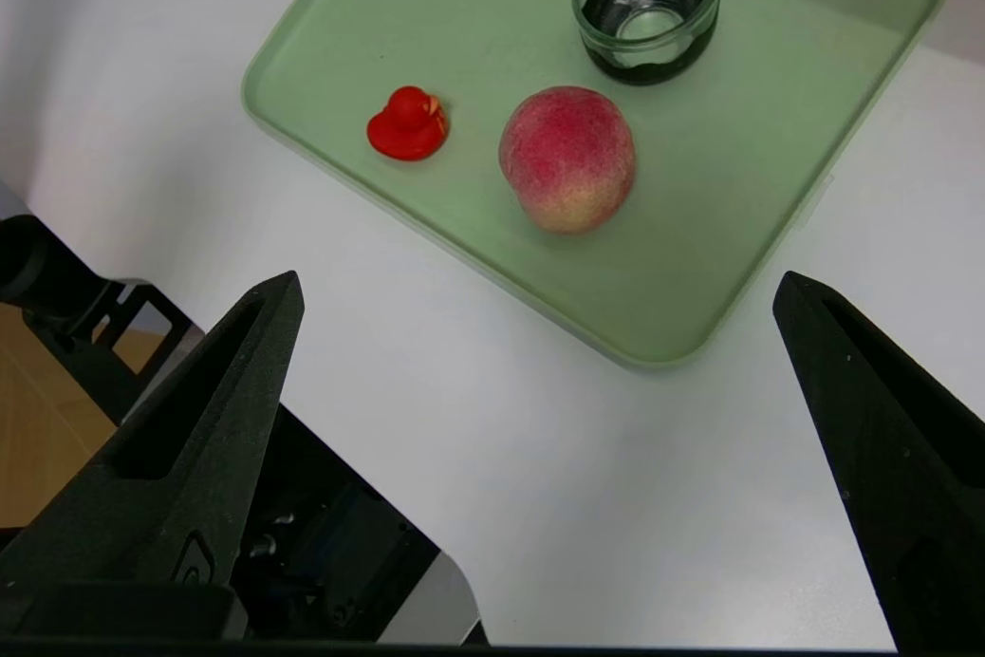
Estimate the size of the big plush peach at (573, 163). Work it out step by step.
Actual size: about 7.4 cm
Opposite edges: (534, 94), (606, 220)
Size in the image = sqrt((606 - 534)^2 + (220 - 94)^2) = 145 px
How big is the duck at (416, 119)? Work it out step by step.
Actual size: about 4.7 cm
Opposite edges: (386, 155), (435, 97)
Size in the image = sqrt((435 - 386)^2 + (155 - 97)^2) = 76 px
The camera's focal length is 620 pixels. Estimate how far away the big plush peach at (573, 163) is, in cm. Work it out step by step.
Distance from the camera = focal length * actual size / size in the image = 620 * 7.4 / 145 = 31.6 cm
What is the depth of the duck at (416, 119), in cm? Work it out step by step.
Distance from the camera = focal length * actual size / size in the image = 620 * 4.7 / 76 = 38.3 cm
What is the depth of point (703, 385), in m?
0.318
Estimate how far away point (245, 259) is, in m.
0.431
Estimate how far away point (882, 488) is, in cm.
8.2
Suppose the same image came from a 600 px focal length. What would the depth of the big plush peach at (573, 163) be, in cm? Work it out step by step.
Distance from the camera = focal length * actual size / size in the image = 600 * 7.4 / 145 = 30.6 cm
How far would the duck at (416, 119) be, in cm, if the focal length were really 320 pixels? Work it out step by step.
Distance from the camera = focal length * actual size / size in the image = 320 * 4.7 / 76 = 19.8 cm
